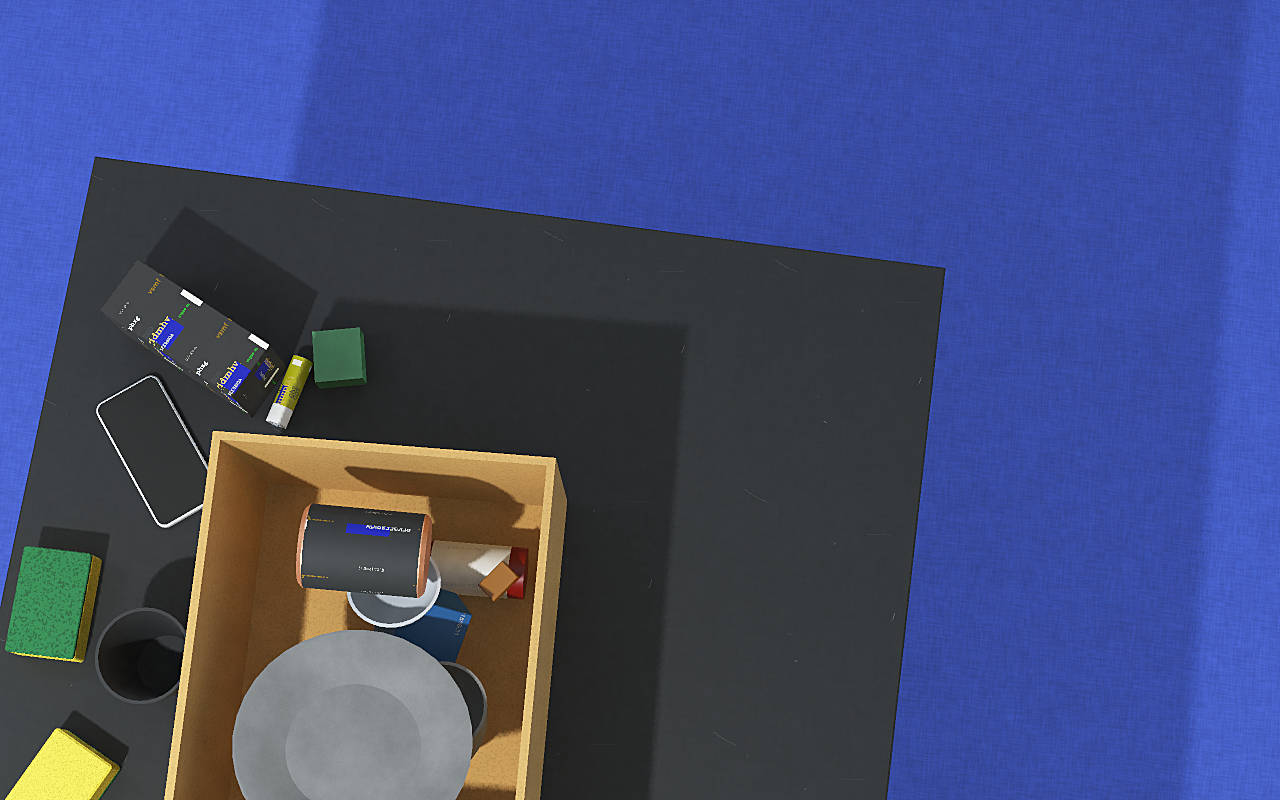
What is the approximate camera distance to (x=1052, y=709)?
270.4 cm

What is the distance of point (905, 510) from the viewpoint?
1925mm

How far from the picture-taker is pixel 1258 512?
276.1 centimetres

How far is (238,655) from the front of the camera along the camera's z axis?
186.1 cm

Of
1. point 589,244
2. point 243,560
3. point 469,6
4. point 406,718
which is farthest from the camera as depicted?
point 469,6

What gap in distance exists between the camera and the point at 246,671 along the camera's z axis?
6.211 ft

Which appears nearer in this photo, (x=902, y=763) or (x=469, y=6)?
(x=902, y=763)

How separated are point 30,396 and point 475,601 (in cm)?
116.8

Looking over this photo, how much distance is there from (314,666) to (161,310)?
387 millimetres

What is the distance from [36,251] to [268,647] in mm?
1182

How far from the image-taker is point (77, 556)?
188.3 cm

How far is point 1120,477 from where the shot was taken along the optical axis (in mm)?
2774

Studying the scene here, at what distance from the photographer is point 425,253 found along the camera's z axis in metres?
1.986

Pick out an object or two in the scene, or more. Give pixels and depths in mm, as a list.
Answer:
- battery (289, 391): 1935 mm
- can (364, 550): 1702 mm

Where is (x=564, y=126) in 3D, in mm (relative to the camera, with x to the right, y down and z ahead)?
(-111, -400, 2895)

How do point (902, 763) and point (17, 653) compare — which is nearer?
point (17, 653)

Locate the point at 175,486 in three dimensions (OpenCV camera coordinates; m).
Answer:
(-0.453, 0.084, 1.928)

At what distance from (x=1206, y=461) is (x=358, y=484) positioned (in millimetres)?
1385
